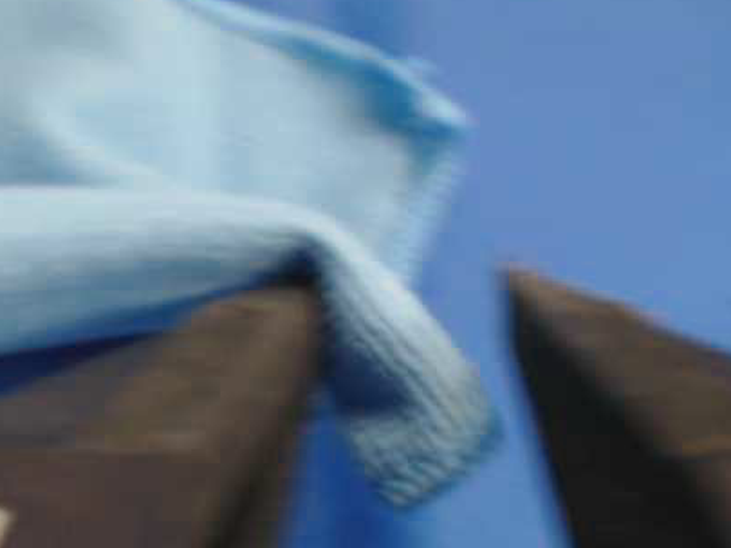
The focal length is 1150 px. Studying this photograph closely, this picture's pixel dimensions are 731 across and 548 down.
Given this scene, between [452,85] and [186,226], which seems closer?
[186,226]

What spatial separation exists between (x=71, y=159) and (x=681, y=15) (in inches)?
5.57

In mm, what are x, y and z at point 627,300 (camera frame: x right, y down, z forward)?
(53, 5, 231)

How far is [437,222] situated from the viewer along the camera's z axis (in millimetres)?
229

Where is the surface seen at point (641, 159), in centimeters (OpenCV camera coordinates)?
(5.9, -2.4, 24.4)

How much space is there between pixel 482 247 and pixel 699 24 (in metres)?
0.080

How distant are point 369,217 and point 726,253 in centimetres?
7.7

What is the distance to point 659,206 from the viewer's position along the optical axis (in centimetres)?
24.0

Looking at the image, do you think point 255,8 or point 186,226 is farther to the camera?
point 255,8

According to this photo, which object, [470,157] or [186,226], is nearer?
[186,226]

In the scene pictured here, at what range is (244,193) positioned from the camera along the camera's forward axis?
0.710 feet

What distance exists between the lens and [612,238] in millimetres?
235

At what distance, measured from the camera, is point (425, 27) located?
246 mm

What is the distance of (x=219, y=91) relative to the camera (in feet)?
0.740

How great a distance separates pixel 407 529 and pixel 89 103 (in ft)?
0.320

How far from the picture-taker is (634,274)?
9.18 inches

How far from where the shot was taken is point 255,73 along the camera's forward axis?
0.751 feet

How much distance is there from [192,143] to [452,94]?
0.058 m

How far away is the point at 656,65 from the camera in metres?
0.254

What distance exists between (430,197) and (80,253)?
3.05 inches

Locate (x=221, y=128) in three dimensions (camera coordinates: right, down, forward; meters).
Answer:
(-0.028, -0.028, 0.222)
